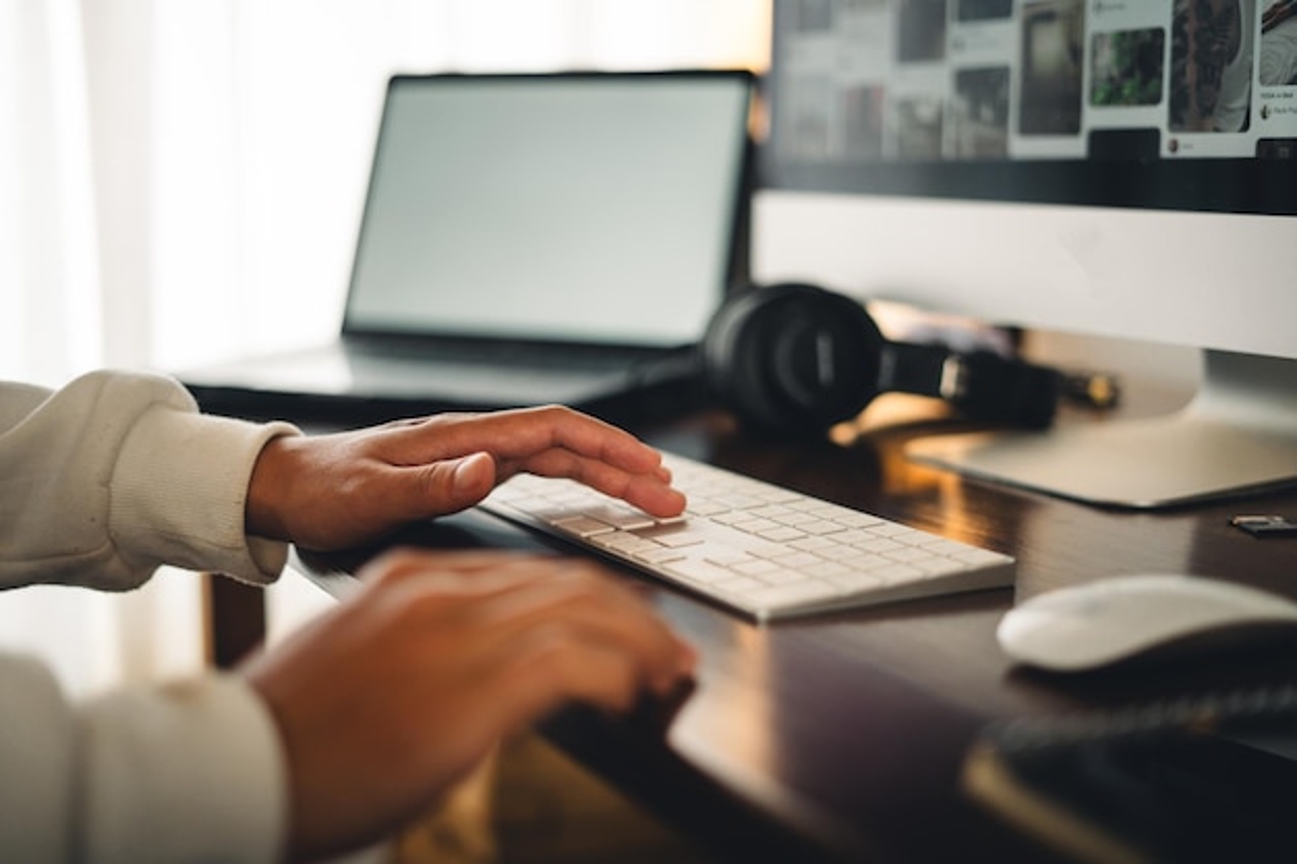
For this image, determine the depth of the laptop at 527,249. Use centimeters.
Answer: roughly 138.3 cm
Of point 1173,233 and the white keyboard at 757,543, is the latter farther from the camera? Yes or no?
Answer: no
i need the depth for the black over-ear headphones at 850,365
Use centimeters.
Answer: roughly 118.7 cm
which one is more distant point 589,257 or point 369,30
Answer: point 369,30
depth from camera for point 1107,666
Use centimeters.
Answer: roughly 76.7 cm
